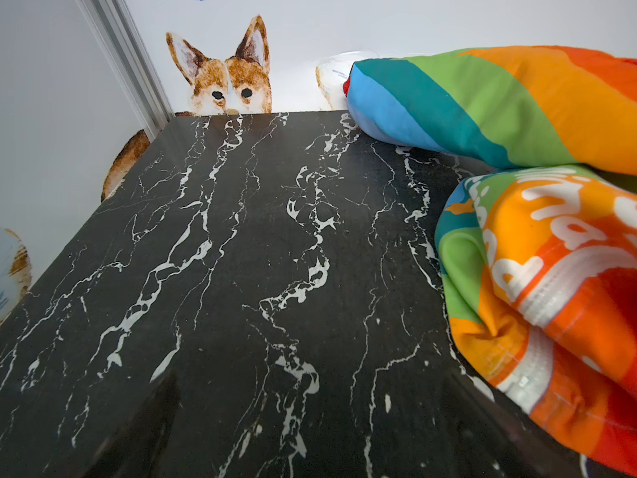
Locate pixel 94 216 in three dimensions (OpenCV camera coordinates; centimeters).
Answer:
(-23.2, -2.2, 27.0)

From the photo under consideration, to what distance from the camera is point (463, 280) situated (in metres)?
0.180

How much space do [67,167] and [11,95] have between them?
0.247 feet

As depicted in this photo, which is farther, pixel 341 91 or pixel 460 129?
pixel 341 91

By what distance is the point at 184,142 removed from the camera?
34.9 centimetres

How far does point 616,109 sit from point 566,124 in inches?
0.75

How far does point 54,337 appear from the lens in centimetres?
19.0

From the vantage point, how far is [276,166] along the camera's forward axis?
0.305 metres

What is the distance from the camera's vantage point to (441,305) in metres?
0.189

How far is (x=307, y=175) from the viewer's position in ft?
0.951

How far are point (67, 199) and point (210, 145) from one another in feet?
0.565

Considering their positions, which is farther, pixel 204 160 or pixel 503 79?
pixel 204 160

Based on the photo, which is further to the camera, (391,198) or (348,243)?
(391,198)

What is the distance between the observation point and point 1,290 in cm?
24.1

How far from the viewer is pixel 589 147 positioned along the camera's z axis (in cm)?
14.5

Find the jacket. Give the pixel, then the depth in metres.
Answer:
[558,257], 0.140 metres

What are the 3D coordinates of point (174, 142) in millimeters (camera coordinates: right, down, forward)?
(-194, -122, 353)

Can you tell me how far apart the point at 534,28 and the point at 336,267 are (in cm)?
38.4
